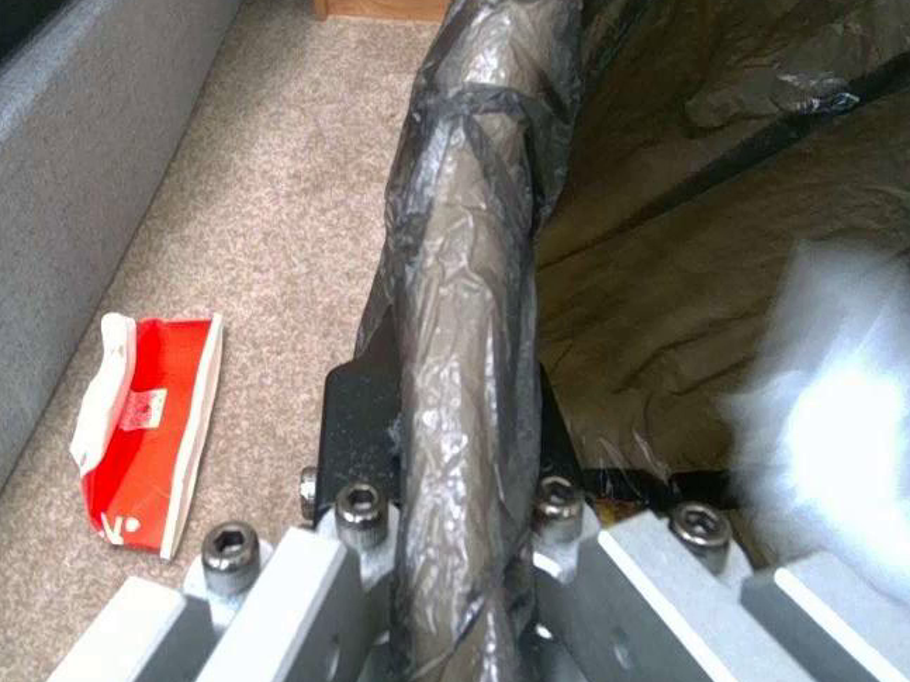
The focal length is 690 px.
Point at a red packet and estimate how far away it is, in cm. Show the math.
Position in the image: (148, 398)
Edge pixels: (81, 411), (204, 440)
Size in pixels = √((204 − 81)² + (440 − 411)²) = 126 px
Actual size ≈ 9.9 cm
Depth = focal length × actual size / size in pixels = 690 × 9.9 / 126 = 54.2 cm
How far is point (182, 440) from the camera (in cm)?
52.8
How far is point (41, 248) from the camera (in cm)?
55.0
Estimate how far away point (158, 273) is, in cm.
64.4
